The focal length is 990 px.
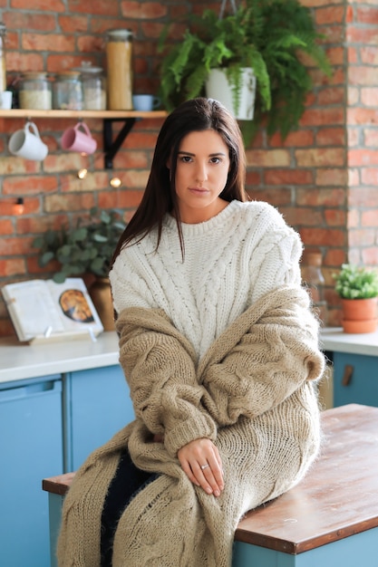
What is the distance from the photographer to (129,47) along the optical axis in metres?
3.65

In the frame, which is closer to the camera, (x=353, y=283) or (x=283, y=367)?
(x=283, y=367)

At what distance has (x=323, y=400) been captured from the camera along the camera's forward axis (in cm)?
350

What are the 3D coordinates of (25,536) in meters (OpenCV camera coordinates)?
(-0.51, 0.79, 3.07)

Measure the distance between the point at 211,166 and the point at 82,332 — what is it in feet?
5.04

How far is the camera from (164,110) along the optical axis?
3797 millimetres

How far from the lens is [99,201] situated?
12.6ft

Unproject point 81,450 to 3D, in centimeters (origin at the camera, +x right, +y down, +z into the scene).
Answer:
(-35, 54, 320)

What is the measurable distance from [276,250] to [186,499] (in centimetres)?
56

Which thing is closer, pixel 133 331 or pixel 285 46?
pixel 133 331

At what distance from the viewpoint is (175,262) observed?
2111 mm

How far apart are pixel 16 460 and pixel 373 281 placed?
1398 mm

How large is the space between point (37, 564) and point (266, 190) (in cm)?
168

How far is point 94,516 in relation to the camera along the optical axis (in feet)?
6.18

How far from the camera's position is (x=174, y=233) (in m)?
2.15

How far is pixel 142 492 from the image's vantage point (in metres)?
1.85

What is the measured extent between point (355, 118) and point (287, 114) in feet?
0.85

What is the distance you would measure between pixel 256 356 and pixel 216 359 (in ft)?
0.30

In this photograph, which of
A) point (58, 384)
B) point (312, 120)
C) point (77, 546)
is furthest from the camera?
point (312, 120)

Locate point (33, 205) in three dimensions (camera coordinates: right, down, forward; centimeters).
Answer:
(-57, -29, 364)

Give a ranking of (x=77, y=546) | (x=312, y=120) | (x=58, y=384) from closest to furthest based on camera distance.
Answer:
(x=77, y=546), (x=58, y=384), (x=312, y=120)

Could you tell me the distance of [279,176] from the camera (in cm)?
384

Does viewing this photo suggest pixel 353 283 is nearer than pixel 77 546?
No
